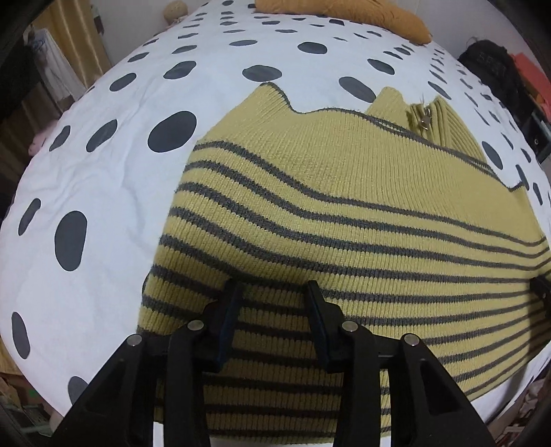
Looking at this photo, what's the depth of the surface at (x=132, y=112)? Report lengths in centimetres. ~21.8 cm
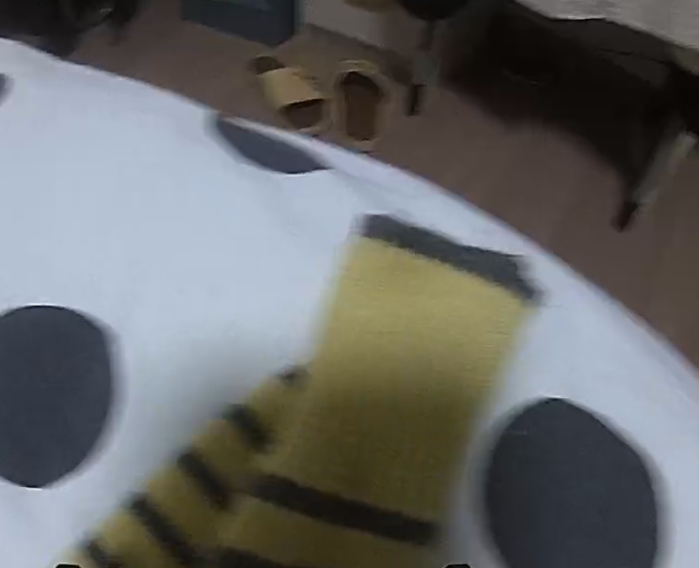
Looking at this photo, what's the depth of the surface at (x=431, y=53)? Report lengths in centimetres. ~94.2 cm
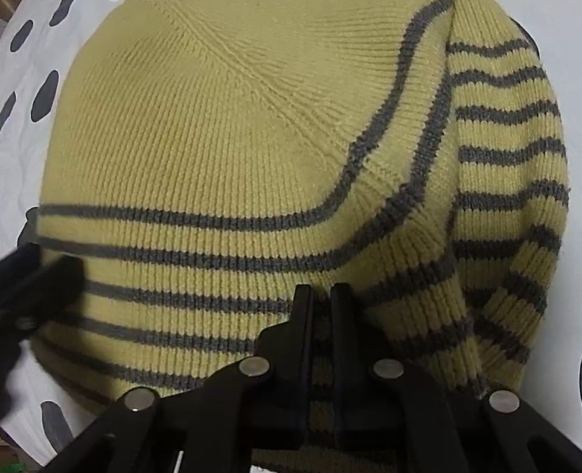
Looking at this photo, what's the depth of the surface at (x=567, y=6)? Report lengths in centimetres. ~14.3 cm
